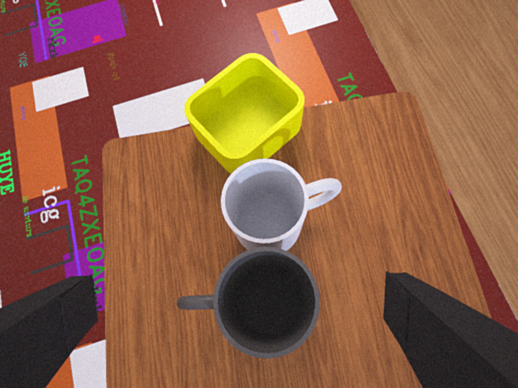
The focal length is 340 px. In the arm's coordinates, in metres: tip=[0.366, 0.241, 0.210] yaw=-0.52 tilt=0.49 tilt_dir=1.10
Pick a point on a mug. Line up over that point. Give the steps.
Mug: at (262, 302)
Spot straight below the gripper: (263, 296)
Gap right in the picture ≈ -0.001 m
Gap up in the picture ≈ -0.005 m
Picture right, in the arm's axes = (cos(yaw), sin(yaw)) = (cos(-0.52), sin(-0.52)) = (0.868, -0.497)
Picture up, in the arm's axes = (-sin(yaw), cos(yaw)) = (0.497, 0.868)
Move = gap right * picture right + gap up * picture up = -0.001 * (0.868, -0.497) + (-0.005) * (0.497, 0.868) = (-0.003, -0.004) m
Target = tip + move = (0.366, 0.241) + (-0.003, -0.004) = (0.363, 0.237) m
Distance to move = sqrt((-0.003)^2 + (-0.004)^2) = 0.005 m
Lined up before moving (within 0.02 m)? 0.005 < 0.02, so yes
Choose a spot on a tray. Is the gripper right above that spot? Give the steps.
Tray: at (245, 111)
Spot straight below the gripper: (263, 296)
Gap right in the picture ≈ -0.018 m
Gap up in the picture ≈ 0.202 m
Picture right, in the arm's axes = (cos(yaw), sin(yaw)) = (cos(-0.52), sin(-0.52)) = (0.868, -0.497)
Picture up, in the arm's axes = (-sin(yaw), cos(yaw)) = (0.497, 0.868)
Move = gap right * picture right + gap up * picture up = -0.018 * (0.868, -0.497) + 0.202 * (0.497, 0.868) = (0.085, 0.184) m
Target = tip + move = (0.366, 0.241) + (0.085, 0.184) = (0.451, 0.425) m
Distance to move = sqrt(0.085^2 + 0.184^2) = 0.203 m
Lined up (within 0.02 m)? 0.203 >= 0.02, so no
